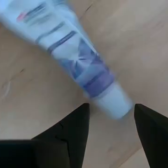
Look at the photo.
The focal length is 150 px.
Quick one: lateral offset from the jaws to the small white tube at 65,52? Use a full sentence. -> Relative to the jaws, the side-to-side position of the small white tube at 65,52 is 2.8 cm to the left.
